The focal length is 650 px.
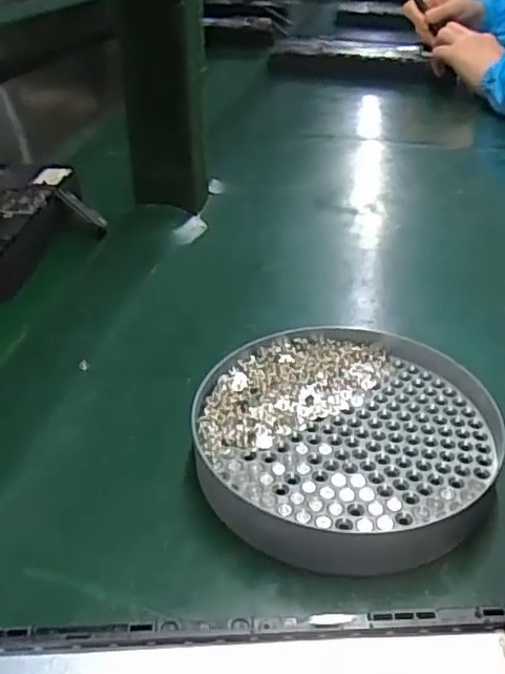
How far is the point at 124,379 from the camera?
292 millimetres

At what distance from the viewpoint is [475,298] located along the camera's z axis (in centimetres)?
35.2

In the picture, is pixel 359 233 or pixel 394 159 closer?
pixel 359 233

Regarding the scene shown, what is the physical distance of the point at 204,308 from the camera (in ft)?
1.115

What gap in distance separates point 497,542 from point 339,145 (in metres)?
0.455

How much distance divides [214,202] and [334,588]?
31.0 cm

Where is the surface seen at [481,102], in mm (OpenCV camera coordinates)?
(261, -267, 721)

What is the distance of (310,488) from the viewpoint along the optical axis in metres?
0.222

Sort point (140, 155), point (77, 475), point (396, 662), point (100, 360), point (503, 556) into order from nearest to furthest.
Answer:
point (396, 662) → point (503, 556) → point (77, 475) → point (100, 360) → point (140, 155)

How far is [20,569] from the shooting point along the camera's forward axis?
0.685 feet

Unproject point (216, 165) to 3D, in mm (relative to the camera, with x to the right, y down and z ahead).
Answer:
(-29, -138, 523)

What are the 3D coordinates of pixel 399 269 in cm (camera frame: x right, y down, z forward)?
(8.7, -4.0, 37.9)

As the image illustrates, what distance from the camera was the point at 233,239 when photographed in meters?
0.409

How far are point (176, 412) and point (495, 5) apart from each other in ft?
2.951

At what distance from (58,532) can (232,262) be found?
7.98 inches

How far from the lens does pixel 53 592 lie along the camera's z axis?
0.665 feet

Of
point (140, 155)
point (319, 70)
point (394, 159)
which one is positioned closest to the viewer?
point (140, 155)

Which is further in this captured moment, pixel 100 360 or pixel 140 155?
pixel 140 155

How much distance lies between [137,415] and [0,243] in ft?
0.482

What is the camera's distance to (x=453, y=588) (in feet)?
0.664

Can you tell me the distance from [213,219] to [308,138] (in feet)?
0.745

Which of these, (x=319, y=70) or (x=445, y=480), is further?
(x=319, y=70)

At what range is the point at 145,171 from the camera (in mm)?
411
